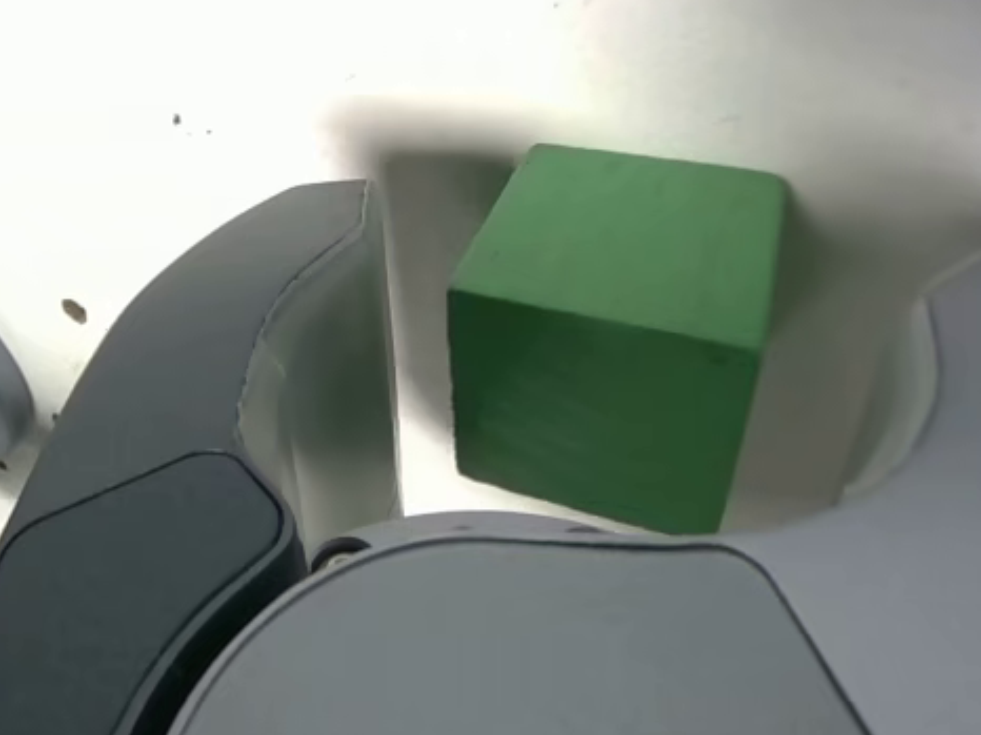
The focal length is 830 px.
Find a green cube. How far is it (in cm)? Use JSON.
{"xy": [611, 293], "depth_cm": 10.6}
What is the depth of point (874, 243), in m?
0.12
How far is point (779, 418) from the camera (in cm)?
14.9
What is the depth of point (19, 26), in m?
0.17
